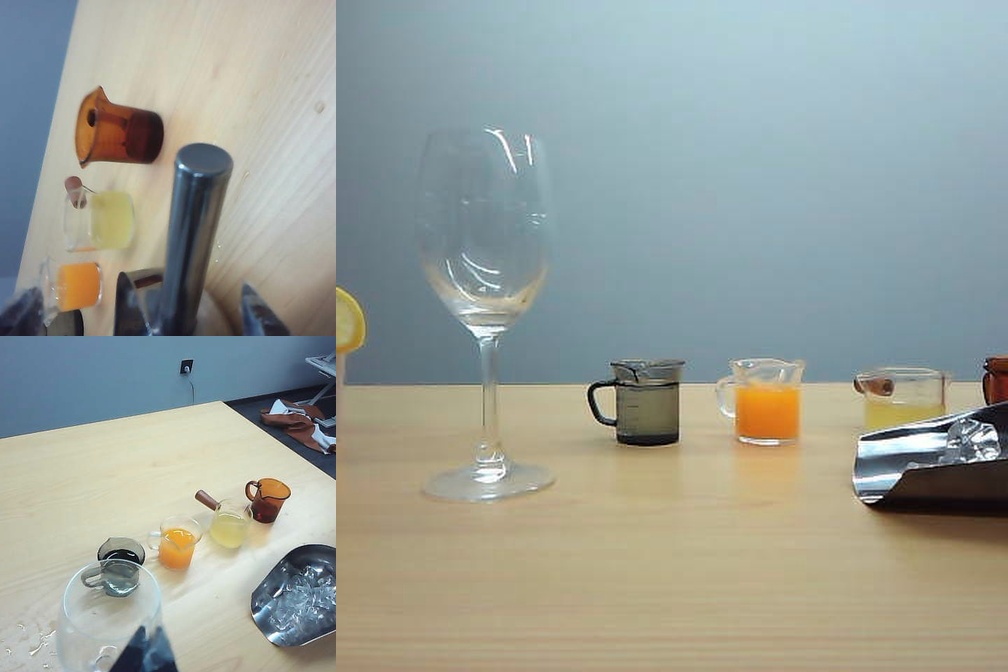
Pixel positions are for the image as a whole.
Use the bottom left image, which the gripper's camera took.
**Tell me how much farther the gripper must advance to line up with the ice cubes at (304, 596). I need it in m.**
0.288

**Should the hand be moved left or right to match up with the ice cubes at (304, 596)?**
right

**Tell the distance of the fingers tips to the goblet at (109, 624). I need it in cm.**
36.6

